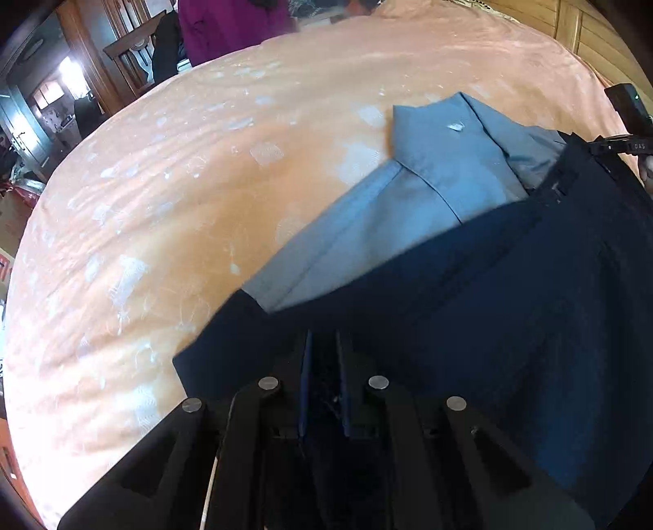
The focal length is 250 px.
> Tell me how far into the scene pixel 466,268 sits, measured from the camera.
~12.8 centimeters.
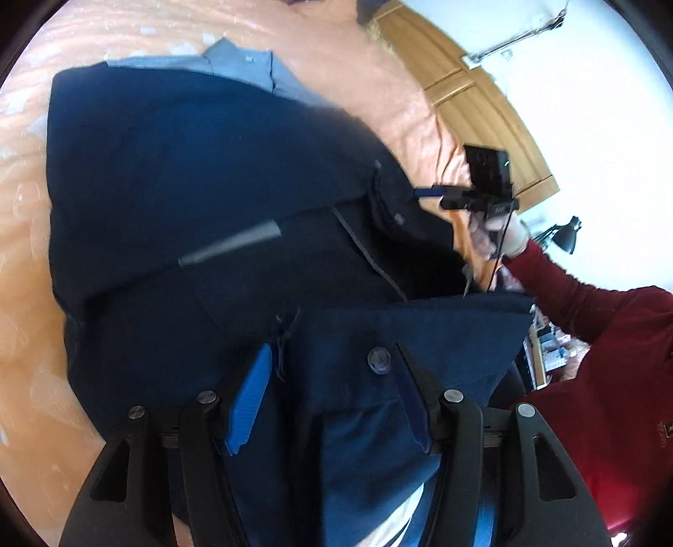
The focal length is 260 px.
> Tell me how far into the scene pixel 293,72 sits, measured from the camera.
~36.5 centimeters.
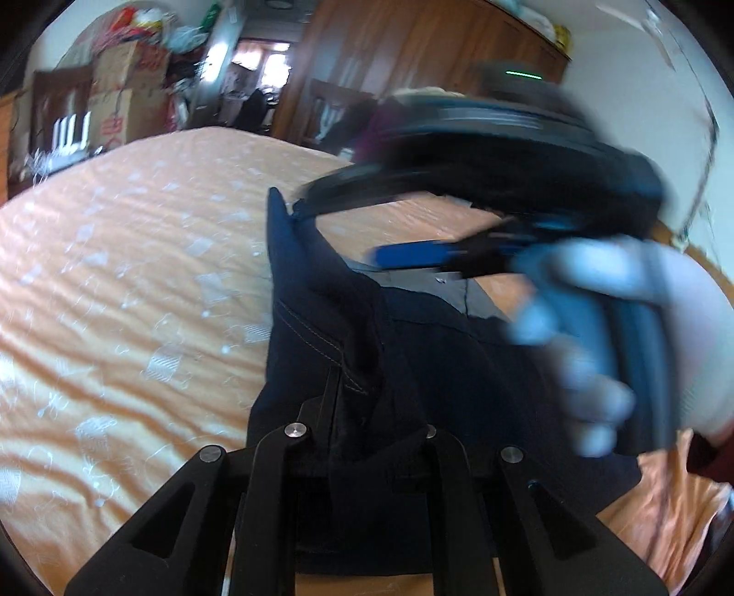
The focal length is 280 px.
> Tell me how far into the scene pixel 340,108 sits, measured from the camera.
~148.8 centimeters.
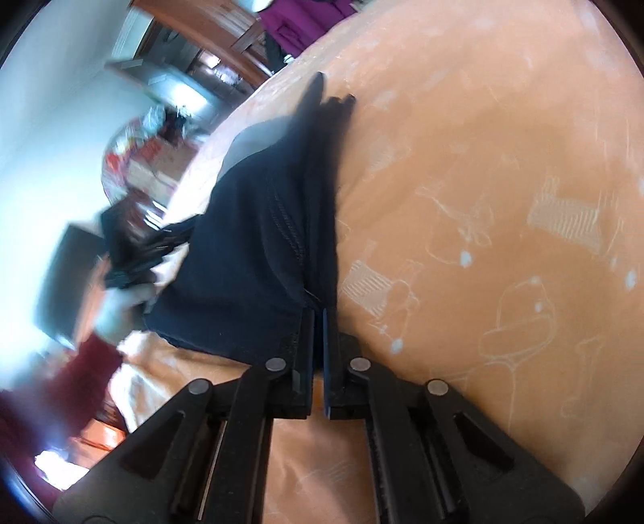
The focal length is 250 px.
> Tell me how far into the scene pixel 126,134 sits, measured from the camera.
~138.1 centimeters.
